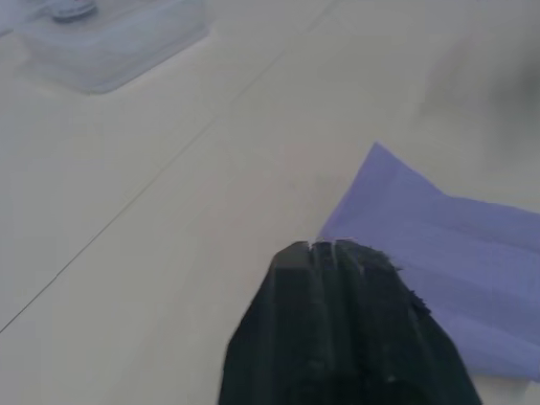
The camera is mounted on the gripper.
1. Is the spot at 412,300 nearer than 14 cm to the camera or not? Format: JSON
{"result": true}
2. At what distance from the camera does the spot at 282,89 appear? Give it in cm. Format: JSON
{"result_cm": 41.8}
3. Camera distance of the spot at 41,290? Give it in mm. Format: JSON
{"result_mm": 261}
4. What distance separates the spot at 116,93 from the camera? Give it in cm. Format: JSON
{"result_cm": 44.2}
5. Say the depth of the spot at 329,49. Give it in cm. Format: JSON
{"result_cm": 46.9}
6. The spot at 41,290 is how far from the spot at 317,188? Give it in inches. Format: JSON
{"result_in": 7.6}
